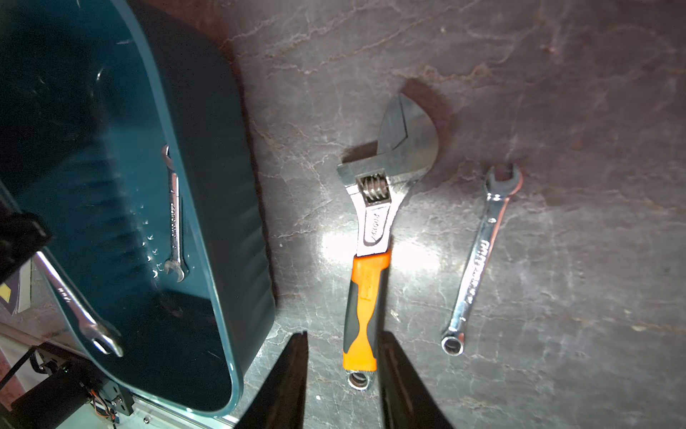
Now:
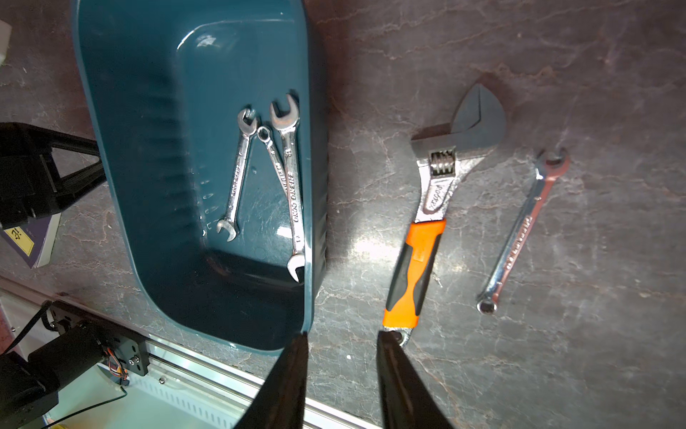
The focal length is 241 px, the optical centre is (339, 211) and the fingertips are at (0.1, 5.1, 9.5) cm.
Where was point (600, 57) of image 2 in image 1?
[544, 46]
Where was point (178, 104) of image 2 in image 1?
[104, 144]
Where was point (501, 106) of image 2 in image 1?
[428, 117]
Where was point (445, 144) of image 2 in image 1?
[373, 167]
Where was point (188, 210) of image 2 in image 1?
[133, 252]
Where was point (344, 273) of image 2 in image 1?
[299, 310]
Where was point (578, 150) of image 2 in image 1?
[534, 160]
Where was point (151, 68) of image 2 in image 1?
[64, 112]
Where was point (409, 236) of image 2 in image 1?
[353, 272]
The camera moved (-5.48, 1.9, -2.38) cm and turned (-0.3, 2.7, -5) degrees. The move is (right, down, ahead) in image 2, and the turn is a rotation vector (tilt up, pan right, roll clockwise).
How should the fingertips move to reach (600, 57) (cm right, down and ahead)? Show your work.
Match in image 1: (544, 46)
Lens distortion: small
Corrected for the turn = (544, 46) rotated by (0.3, -2.7, 5) degrees = (539, 68)
Parallax in x = 539 - 600 = -61 px
Pixels from centre = 539 - 339 = 200 px
Depth = (focal length * move right - pixels from centre * move ahead) / parallax = (241 * (-5.48) - 200 * (-2.38)) / (-61) = (-1320.68 - (-476)) / (-61) = -844.68 / (-61) = 13.8 cm
Right of the camera: about 15.1 cm
Down from the camera: about -8.2 cm
Offset = (right, down, depth) - fingertips = (15.1, -8.2, 13.8) - (0.1, 5.1, 9.5) = (15.0, -13.3, 4.3) cm
Would closing now pinch that exact spot? no
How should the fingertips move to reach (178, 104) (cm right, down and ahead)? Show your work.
Match in image 1: (104, 144)
Lens distortion: small
Corrected for the turn = (104, 144) rotated by (0.3, -2.7, 5) degrees = (88, 118)
Parallax in x = 88 - 178 = -90 px
Pixels from centre = 88 - 339 = -251 px
Depth = (focal length * move right - pixels from centre * move ahead) / parallax = (241 * (-5.48) - (-251) * (-2.38)) / (-90) = (-1320.68 - 597.38) / (-90) = -1918.06 / (-90) = 21.3 cm
Right of the camera: about -14.3 cm
Down from the camera: about -8.9 cm
Offset = (right, down, depth) - fingertips = (-14.3, -8.9, 21.3) - (0.1, 5.1, 9.5) = (-14.4, -14.0, 11.8) cm
Would closing now pinch that exact spot? no
